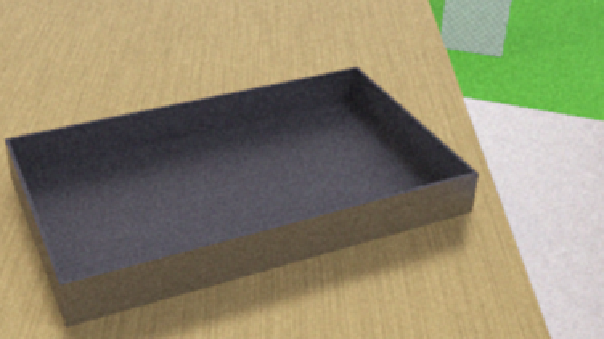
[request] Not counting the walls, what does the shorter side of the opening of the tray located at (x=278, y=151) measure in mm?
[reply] Around 142 millimetres
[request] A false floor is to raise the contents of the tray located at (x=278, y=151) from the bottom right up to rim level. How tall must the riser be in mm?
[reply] Around 26 millimetres
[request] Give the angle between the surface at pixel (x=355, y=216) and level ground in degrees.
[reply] Around 89°
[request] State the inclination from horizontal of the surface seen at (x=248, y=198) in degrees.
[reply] Around 0°
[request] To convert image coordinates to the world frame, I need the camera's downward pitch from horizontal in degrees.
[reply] Around 34°
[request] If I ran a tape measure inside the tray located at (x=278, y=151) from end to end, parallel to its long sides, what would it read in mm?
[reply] Around 244 millimetres
